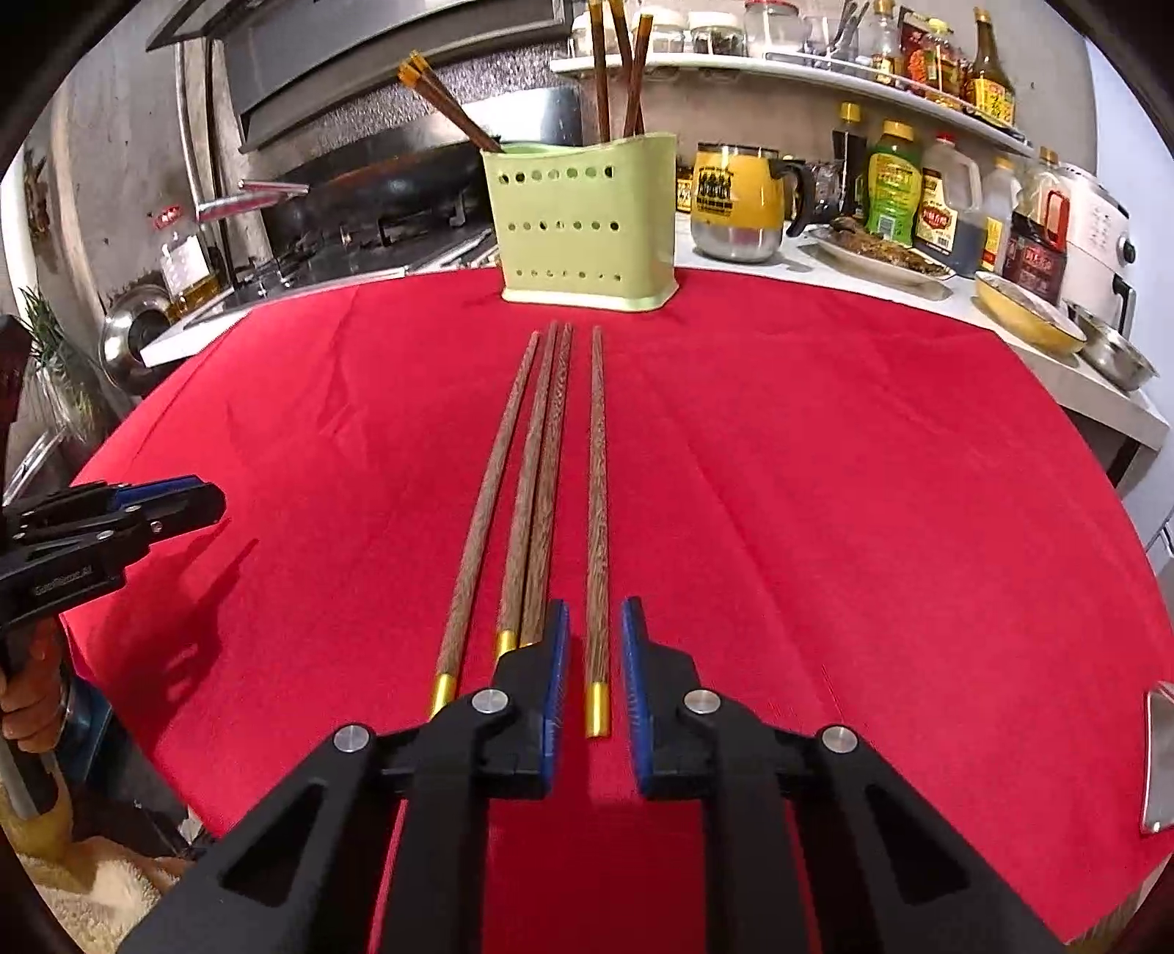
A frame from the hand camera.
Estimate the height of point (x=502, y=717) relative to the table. about 5.2 cm
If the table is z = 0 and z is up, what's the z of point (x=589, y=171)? about 10.6 cm
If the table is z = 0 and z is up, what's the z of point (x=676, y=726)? about 4.8 cm
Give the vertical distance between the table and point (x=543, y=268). about 2.8 cm
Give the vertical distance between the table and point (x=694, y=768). about 5.2 cm
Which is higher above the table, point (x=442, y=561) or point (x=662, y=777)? point (x=662, y=777)
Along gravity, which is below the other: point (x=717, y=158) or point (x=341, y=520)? point (x=341, y=520)
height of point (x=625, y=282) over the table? about 2.1 cm
